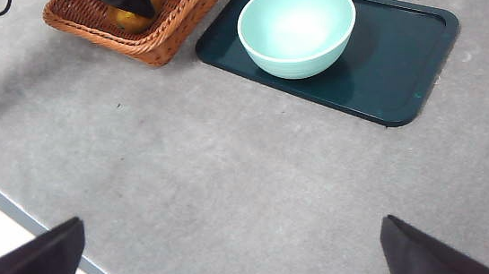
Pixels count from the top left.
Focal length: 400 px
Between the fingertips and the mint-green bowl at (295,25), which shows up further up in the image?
In the image, the mint-green bowl at (295,25) appears further up.
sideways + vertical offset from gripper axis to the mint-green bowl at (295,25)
Shift it 0.073m to the right and 0.018m up.
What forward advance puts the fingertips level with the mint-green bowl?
0.377m forward.
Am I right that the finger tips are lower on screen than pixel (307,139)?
Yes.
